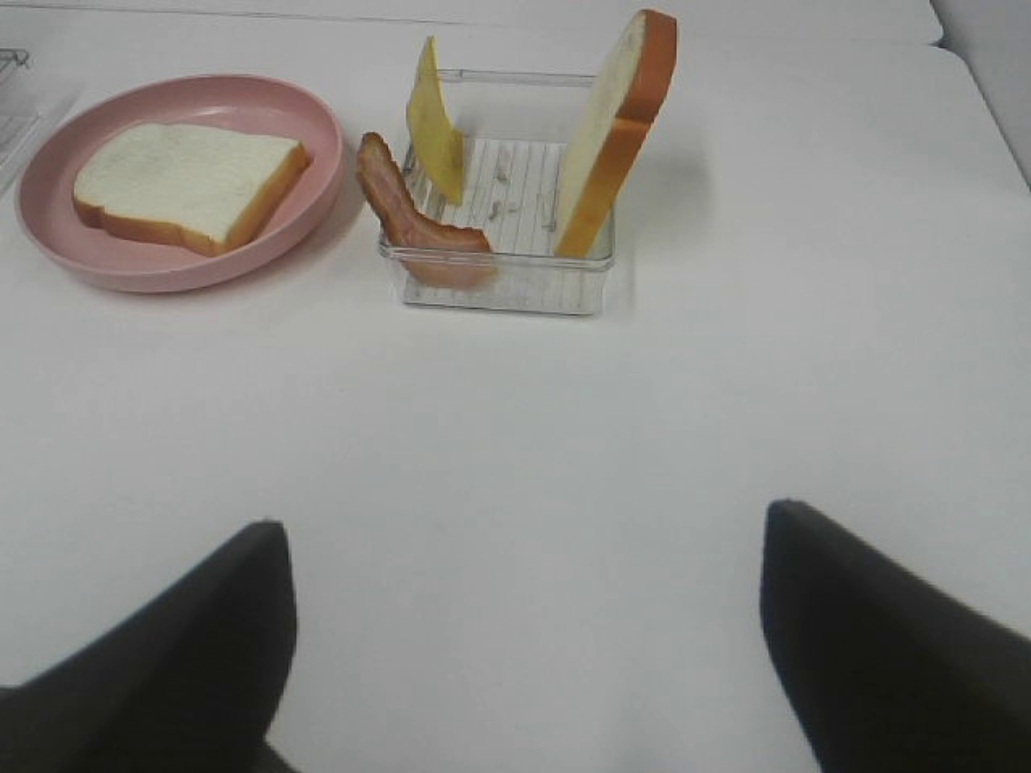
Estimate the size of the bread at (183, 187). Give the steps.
Actual size ≈ 13.6 cm
Opposite edges: (78, 172), (279, 201)
Apparent size = √((279 - 78)² + (201 - 172)²) = 203 px
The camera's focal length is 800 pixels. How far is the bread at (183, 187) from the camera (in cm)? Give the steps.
Distance from the camera = focal length · actual size / apparent size = 800 · 13.6 / 203 = 53.6 cm
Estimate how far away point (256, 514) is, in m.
0.394
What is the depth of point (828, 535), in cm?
10.5
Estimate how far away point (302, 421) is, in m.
0.430
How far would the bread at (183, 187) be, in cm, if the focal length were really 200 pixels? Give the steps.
Distance from the camera = focal length · actual size / apparent size = 200 · 13.6 / 203 = 13.4 cm
